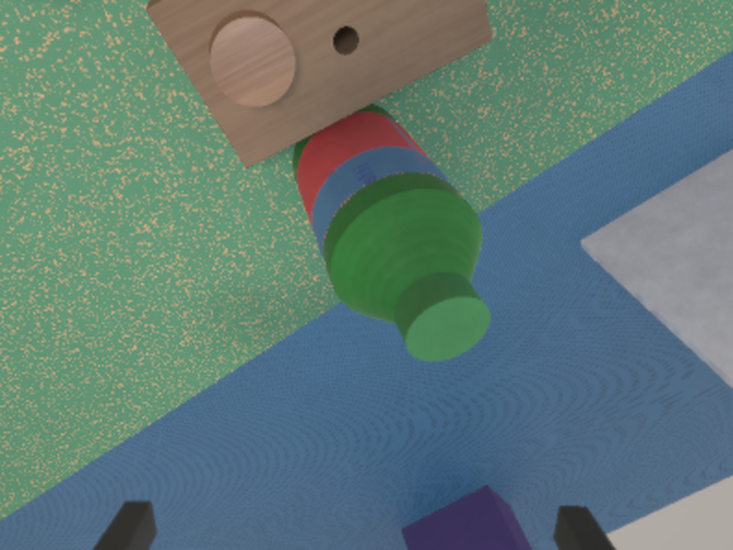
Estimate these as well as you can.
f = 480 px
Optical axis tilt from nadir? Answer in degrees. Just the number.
42

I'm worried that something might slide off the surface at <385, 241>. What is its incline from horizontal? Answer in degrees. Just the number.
54

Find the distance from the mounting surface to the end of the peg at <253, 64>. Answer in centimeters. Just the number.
1.3

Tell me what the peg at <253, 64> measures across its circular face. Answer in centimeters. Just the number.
3.0

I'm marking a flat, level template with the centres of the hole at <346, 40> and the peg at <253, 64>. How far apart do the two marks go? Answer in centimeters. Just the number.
3.8

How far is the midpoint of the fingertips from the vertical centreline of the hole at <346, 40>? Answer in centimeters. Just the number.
7.3

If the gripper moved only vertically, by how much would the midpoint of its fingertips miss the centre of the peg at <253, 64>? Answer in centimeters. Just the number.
6.1

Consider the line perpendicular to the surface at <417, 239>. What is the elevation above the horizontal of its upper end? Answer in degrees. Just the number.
36

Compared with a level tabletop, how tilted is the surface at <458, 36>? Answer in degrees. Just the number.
0

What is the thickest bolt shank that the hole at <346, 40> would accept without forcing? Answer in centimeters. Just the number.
1.0

